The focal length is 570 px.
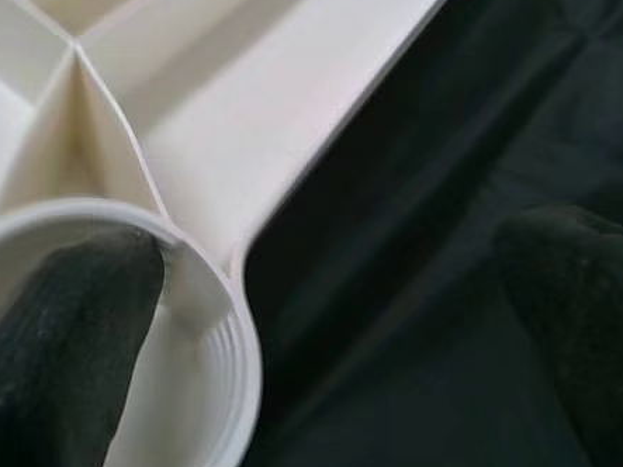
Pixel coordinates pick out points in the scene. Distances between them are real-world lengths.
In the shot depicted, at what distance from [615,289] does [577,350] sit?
0.013 m

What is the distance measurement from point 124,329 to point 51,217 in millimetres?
27

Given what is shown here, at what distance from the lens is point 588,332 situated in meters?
0.075

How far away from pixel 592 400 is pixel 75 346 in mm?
66

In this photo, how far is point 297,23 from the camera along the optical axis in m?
0.192

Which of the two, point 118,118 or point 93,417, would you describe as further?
point 118,118

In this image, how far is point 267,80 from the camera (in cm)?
18.0

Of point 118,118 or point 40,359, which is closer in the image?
point 40,359

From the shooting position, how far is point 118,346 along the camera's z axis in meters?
0.077

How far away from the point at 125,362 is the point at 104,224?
2.6cm

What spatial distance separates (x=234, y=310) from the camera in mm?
104

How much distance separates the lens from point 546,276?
85 mm

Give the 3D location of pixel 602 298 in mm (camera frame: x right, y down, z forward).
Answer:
(36, 8, 72)

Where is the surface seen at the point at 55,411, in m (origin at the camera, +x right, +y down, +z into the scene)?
(-0.031, 0.021, 0.068)

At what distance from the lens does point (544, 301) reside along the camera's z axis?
0.283 feet

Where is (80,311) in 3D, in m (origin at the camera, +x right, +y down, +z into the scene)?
(-0.028, 0.009, 0.068)

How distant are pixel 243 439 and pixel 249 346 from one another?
0.015 metres

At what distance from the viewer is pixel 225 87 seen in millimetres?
175

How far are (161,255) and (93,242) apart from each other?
0.015 metres

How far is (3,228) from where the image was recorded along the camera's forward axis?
0.292 feet
